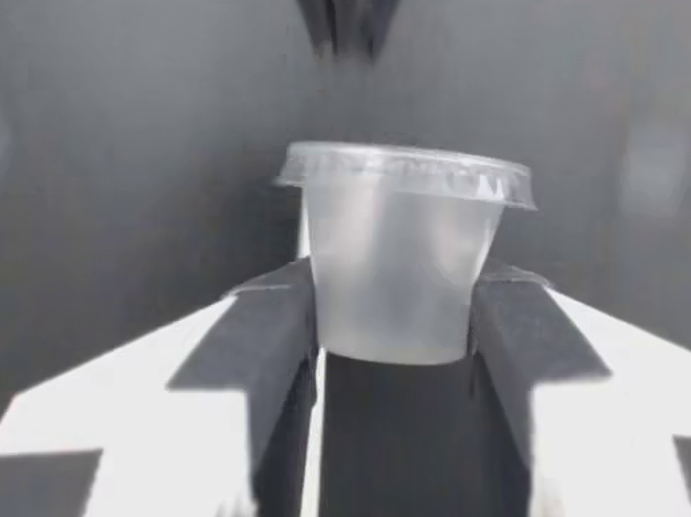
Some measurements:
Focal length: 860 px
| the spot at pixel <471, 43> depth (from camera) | 27 cm |
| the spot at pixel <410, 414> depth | 23 cm |
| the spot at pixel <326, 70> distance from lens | 27 cm |
